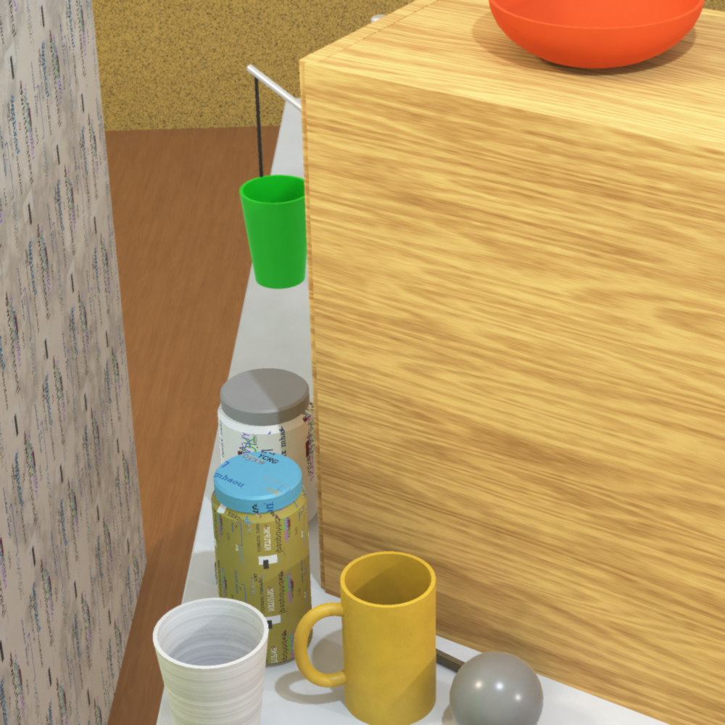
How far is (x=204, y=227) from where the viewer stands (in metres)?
3.92

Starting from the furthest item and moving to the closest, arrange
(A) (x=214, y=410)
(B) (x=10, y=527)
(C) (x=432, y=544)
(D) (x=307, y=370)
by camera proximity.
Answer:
(A) (x=214, y=410) > (B) (x=10, y=527) > (D) (x=307, y=370) > (C) (x=432, y=544)

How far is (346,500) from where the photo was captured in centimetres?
140.9

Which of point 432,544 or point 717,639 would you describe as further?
point 432,544

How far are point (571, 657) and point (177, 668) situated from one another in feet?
0.98

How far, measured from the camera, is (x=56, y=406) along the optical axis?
2.18 metres

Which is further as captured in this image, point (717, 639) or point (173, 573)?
point (173, 573)

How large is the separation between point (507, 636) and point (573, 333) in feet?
0.90

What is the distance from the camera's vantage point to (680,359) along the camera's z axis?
46.46 inches

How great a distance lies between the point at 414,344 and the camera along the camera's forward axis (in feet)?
4.27

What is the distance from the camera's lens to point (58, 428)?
7.177ft

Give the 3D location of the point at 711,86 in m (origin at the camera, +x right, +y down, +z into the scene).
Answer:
(0.228, -0.180, 1.196)

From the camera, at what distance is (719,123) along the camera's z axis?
113.9 centimetres

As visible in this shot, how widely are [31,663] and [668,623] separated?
974 mm

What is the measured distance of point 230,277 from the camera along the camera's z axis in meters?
3.70

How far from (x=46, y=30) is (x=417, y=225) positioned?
100.1 cm

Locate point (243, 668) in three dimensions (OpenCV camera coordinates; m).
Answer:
(-0.081, 0.207, 1.240)
